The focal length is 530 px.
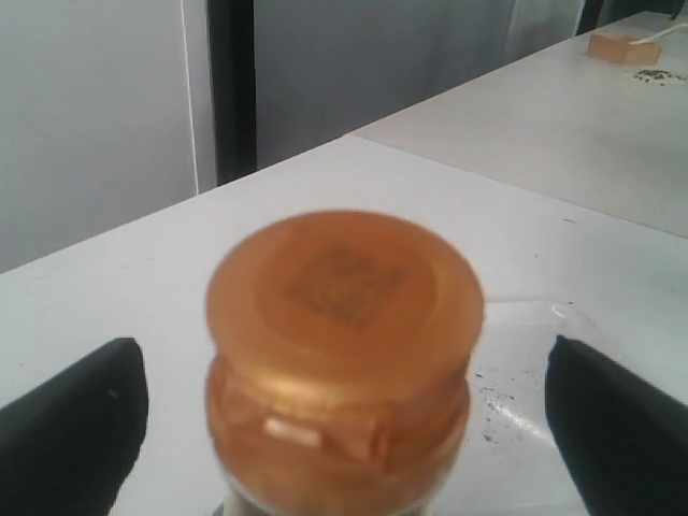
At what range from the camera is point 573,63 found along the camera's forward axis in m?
1.390

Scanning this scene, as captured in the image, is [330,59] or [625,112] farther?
[330,59]

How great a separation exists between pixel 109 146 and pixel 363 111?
0.696 meters

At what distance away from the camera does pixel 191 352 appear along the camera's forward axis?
41.0cm

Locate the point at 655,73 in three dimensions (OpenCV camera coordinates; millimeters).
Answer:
(781, -400, 1333)

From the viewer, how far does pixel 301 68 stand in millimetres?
1174

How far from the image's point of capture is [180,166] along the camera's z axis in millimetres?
1075

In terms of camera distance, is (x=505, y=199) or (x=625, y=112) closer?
(x=505, y=199)

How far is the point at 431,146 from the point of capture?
80.1cm

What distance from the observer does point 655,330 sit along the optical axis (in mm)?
452

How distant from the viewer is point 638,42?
4.522 ft

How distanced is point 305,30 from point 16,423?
116.2cm

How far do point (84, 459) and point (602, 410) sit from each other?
93 millimetres

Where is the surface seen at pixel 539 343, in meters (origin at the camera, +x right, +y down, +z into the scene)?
(0.157, 0.087, 0.425)

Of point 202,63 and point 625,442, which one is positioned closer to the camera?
point 625,442

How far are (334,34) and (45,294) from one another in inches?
37.19

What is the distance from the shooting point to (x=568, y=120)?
956 mm

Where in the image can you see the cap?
[344,321]
